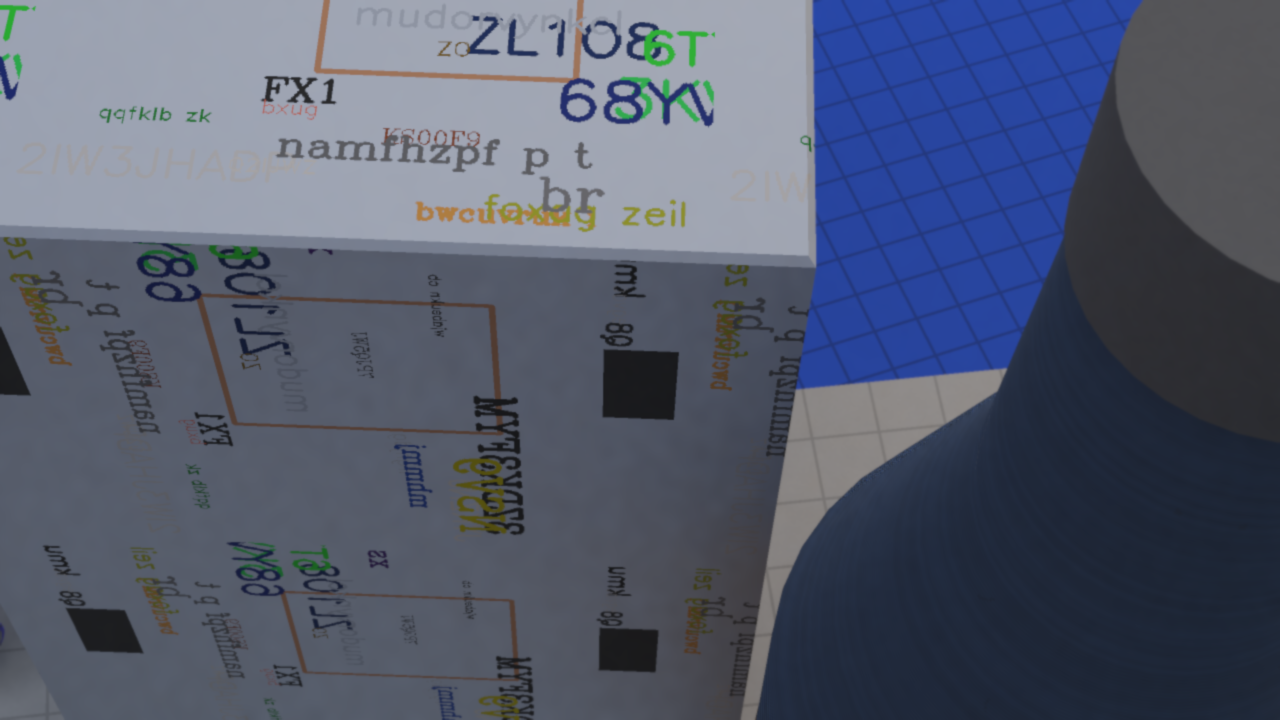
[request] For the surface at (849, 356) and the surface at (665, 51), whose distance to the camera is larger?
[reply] The surface at (849, 356) is deeper.
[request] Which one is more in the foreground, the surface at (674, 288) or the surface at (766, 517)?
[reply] The closer one is the surface at (674, 288).
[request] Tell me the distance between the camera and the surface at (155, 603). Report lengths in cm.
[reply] Roughly 27.2 centimeters from the viewpoint.
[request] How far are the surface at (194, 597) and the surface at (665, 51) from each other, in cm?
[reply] Close to 10.1 centimeters.
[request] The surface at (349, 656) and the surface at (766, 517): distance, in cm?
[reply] 6.9 centimeters
